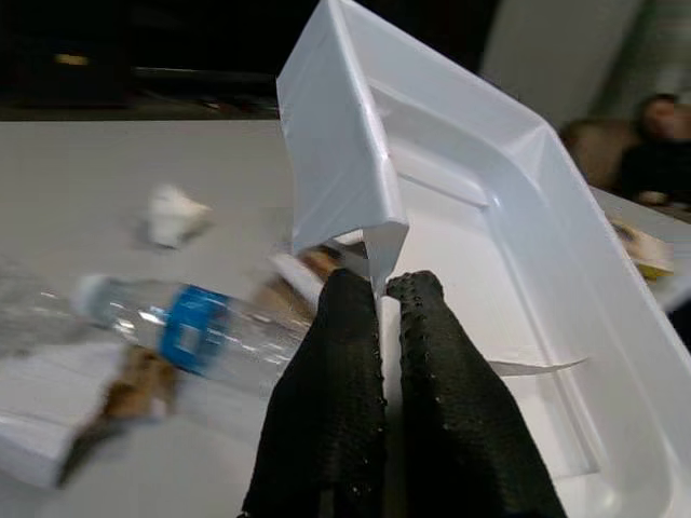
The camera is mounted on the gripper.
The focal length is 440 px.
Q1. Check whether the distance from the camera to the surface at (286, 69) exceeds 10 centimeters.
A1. yes

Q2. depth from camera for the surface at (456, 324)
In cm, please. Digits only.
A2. 7.2

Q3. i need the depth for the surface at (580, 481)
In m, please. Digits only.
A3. 0.137

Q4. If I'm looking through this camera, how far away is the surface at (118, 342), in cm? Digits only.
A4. 23.7

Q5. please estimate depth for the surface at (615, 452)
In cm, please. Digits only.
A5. 14.1

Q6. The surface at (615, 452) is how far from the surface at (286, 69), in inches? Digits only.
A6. 6.5

